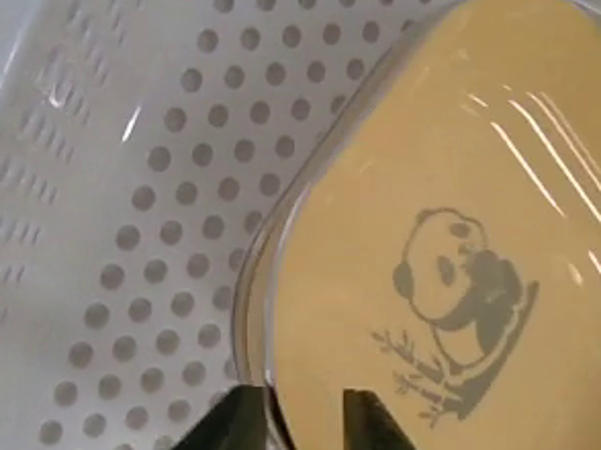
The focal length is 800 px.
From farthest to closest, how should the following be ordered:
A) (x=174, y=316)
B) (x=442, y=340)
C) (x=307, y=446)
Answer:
1. (x=174, y=316)
2. (x=442, y=340)
3. (x=307, y=446)

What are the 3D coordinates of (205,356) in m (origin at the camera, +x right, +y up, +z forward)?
(-0.028, -0.039, 0.235)

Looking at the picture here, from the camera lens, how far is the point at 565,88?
0.212m

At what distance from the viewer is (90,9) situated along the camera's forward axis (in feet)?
0.567

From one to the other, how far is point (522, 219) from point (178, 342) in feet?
0.340

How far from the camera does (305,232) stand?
19.7cm

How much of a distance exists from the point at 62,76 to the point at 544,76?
12.0 cm

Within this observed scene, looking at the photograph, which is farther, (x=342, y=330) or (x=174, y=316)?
(x=174, y=316)

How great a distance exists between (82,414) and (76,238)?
0.165 ft

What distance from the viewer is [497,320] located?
0.708 ft

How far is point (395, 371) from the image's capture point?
205 mm

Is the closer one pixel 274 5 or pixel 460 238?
pixel 460 238

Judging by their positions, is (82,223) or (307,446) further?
(82,223)

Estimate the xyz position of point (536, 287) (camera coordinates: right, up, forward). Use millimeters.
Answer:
(66, -17, 219)

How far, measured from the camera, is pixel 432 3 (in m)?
0.248

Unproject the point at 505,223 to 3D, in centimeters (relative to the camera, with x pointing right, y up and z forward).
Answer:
(5.6, 0.0, 21.6)

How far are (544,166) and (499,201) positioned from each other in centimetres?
1.6

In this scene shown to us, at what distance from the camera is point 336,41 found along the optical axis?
241 mm

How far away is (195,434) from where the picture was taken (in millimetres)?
114

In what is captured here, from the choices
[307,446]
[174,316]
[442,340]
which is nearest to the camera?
[307,446]

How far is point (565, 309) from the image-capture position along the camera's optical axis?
0.729 ft

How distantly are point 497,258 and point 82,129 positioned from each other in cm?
11.6

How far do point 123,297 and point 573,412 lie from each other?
0.132 meters
